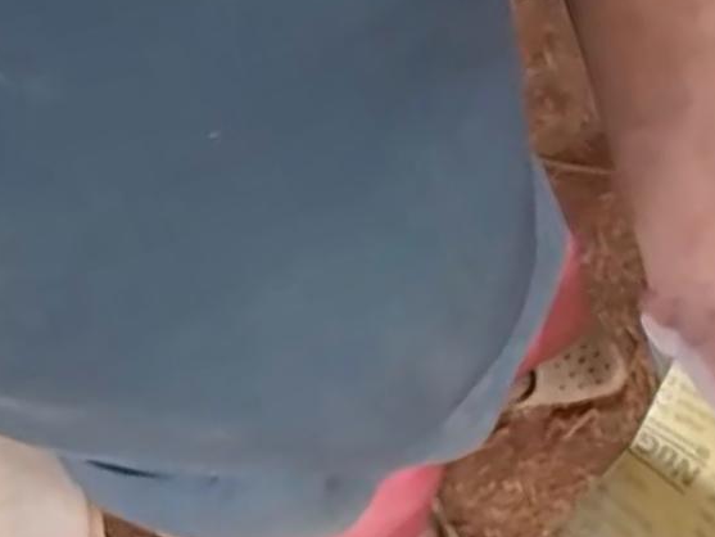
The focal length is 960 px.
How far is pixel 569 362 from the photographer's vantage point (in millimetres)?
1383

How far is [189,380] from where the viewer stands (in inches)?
12.85

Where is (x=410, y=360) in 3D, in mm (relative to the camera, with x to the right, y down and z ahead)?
(22, 37, 386)

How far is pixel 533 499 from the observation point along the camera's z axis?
1.377 meters

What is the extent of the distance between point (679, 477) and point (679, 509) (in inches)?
0.67

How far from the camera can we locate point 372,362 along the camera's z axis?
0.375m

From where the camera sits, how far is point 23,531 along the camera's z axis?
0.632m

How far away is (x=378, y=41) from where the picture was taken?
26.8 centimetres

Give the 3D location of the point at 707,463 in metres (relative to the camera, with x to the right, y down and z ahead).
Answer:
(0.180, 0.100, 0.473)

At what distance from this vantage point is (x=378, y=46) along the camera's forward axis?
0.270m

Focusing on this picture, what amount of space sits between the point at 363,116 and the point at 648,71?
7.43 inches

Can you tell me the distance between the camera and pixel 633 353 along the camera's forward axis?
1404mm

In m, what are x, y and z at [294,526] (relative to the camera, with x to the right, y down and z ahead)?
(-0.037, 0.157, 0.594)

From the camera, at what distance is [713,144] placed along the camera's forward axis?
40.9 cm
